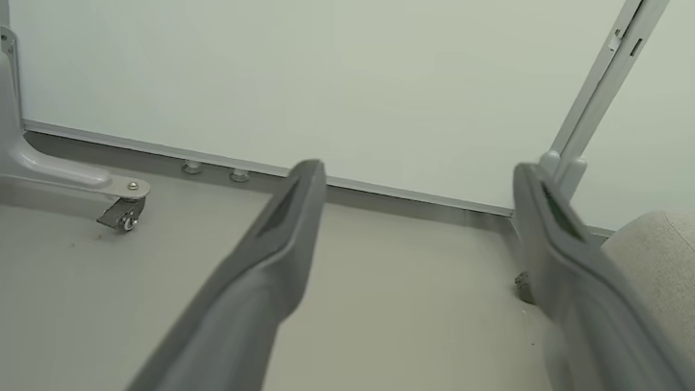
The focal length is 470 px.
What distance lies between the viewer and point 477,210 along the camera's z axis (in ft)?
3.247

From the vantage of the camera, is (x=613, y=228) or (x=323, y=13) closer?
(x=323, y=13)

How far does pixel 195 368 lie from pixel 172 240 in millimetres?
798

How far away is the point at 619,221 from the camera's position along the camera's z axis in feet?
3.336

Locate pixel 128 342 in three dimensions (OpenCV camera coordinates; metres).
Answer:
(-0.281, 0.189, 0.667)

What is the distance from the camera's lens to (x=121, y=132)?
2.836ft

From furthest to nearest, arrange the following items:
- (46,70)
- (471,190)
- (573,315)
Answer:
(471,190) → (46,70) → (573,315)

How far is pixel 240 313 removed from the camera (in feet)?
0.253

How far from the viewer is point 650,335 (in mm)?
65

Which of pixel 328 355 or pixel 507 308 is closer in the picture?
pixel 328 355

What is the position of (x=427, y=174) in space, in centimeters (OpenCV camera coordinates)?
(16.3, -4.2, 93.7)

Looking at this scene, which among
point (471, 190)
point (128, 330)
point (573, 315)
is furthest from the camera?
point (471, 190)

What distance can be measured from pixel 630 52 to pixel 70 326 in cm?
97.8

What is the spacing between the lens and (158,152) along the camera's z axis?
0.892 metres

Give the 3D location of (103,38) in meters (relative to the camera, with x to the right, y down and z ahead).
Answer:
(-0.379, -0.247, 0.764)

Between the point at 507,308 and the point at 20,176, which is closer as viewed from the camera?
the point at 20,176

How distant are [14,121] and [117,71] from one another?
0.162 metres

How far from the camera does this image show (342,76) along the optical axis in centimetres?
81.1

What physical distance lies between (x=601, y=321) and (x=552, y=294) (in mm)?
15

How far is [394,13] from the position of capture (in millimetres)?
750

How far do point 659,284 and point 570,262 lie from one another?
60.3cm

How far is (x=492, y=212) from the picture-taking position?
3.263 ft

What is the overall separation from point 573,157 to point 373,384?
23.02 inches
